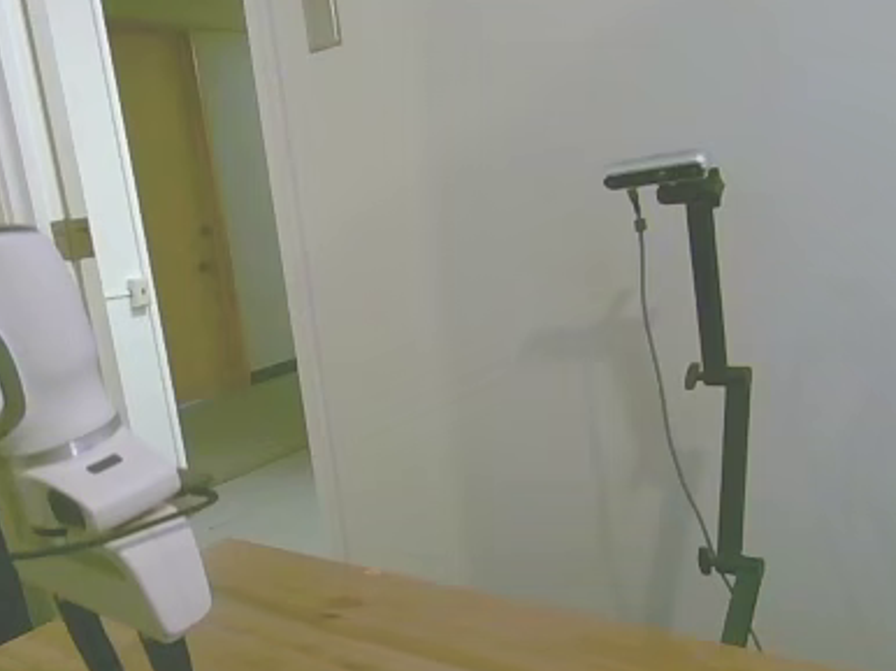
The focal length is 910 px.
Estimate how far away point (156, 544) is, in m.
0.549
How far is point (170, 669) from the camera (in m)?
0.612
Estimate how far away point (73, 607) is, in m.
0.662
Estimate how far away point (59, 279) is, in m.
0.546
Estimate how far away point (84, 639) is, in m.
0.672
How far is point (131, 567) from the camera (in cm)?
54.4
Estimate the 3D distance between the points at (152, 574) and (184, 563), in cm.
2.3
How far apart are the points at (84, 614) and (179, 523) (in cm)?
16.0
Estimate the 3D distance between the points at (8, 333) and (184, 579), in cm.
17.8
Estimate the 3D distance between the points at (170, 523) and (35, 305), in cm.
15.2
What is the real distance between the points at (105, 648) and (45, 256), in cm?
30.3
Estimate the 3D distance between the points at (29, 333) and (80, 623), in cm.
24.0
